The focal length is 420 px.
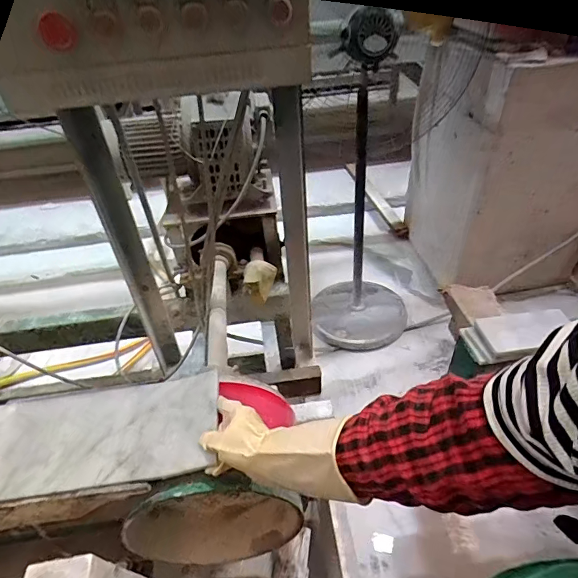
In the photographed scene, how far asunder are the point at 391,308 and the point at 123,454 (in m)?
1.338

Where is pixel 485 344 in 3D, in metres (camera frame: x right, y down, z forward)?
(0.316, 0.089, 0.672)

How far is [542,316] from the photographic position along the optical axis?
0.697 m

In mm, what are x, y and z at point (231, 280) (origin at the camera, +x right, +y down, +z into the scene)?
(-160, -25, 1165)

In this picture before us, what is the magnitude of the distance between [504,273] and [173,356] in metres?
1.437

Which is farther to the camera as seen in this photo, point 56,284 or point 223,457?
point 56,284

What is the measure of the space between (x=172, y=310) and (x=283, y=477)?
870mm

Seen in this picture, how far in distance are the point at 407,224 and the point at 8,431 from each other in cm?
200.0

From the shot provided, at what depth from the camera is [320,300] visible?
184.9 centimetres

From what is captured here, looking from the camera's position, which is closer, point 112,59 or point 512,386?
point 512,386

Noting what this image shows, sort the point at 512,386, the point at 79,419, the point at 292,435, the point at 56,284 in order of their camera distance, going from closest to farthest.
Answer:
the point at 512,386, the point at 292,435, the point at 79,419, the point at 56,284

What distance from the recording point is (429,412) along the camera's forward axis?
0.350m

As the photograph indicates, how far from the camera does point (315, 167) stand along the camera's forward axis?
99.28 inches

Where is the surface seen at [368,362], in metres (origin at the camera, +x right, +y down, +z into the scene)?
(0.306, 0.282, 1.608)

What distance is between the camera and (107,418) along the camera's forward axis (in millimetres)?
594

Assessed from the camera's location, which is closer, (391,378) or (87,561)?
(87,561)

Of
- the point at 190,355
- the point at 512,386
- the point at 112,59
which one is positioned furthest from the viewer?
the point at 190,355

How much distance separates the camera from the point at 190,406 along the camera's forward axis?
0.604 m

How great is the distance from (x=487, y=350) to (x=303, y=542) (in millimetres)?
493

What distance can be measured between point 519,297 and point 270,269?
4.088ft

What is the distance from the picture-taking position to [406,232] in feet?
7.162

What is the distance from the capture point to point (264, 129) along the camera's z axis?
1.008 metres

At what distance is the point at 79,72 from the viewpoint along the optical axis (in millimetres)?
509
